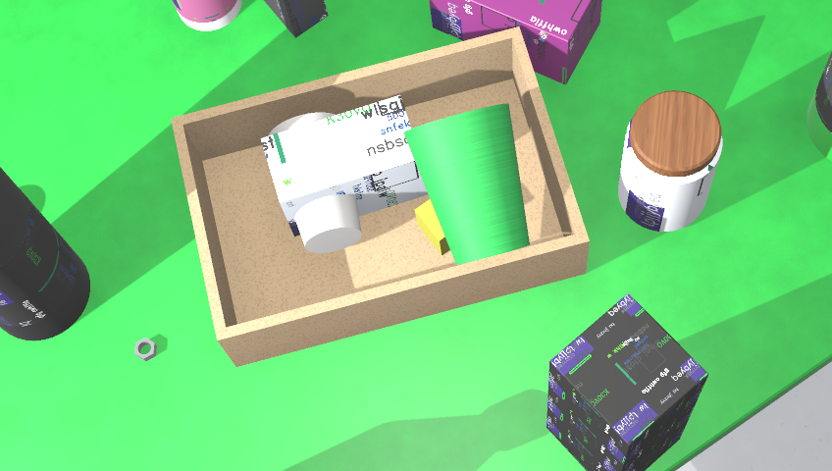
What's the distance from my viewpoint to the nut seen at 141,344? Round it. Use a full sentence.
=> The distance from the camera to the nut seen at 141,344 is 114 centimetres.
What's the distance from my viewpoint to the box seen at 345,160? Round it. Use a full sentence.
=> The distance from the camera to the box seen at 345,160 is 110 centimetres.
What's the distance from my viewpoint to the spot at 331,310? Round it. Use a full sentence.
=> The distance from the camera to the spot at 331,310 is 106 centimetres.
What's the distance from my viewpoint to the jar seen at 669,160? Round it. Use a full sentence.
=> The distance from the camera to the jar seen at 669,160 is 103 centimetres.
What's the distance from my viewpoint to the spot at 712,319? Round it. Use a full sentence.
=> The distance from the camera to the spot at 712,319 is 111 centimetres.
